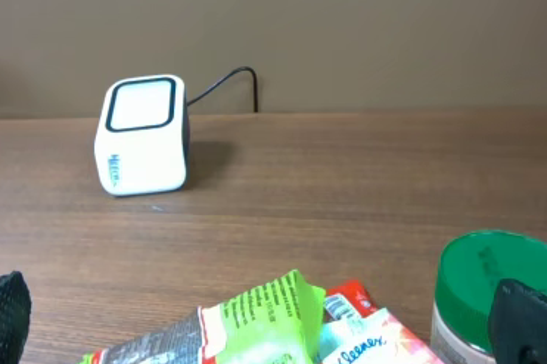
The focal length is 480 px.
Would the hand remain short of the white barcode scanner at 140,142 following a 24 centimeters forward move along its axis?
yes

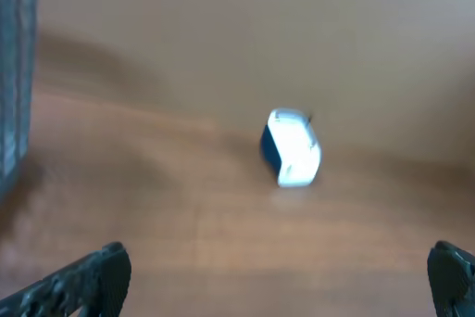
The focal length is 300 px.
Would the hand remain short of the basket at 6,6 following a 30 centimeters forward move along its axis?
no

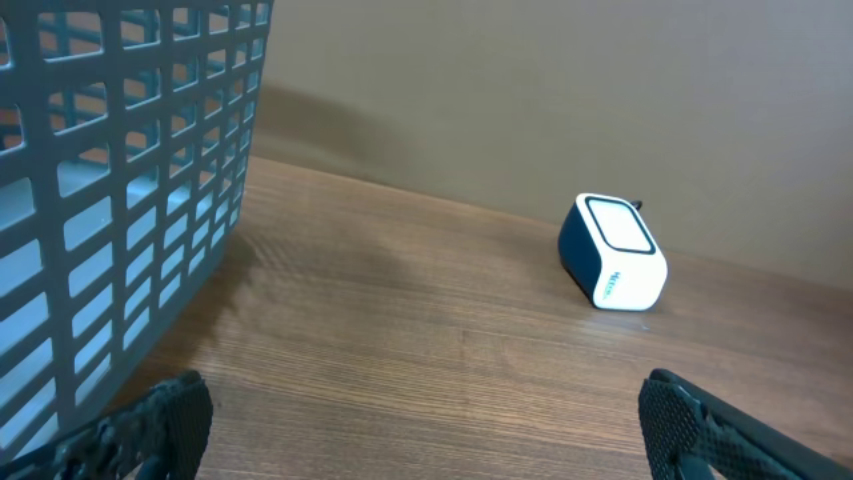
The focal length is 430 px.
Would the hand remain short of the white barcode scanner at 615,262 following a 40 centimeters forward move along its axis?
no

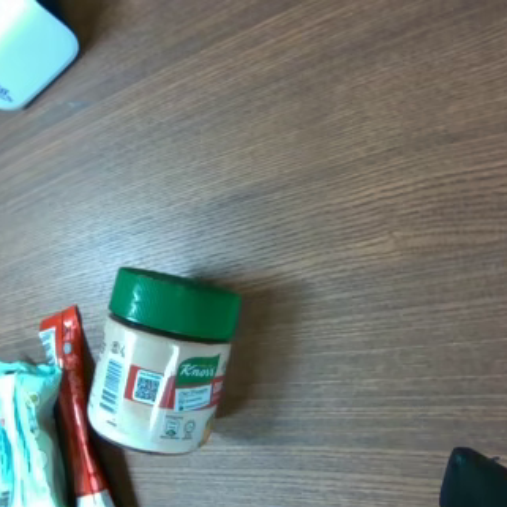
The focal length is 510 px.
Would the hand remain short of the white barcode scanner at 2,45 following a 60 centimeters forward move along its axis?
no

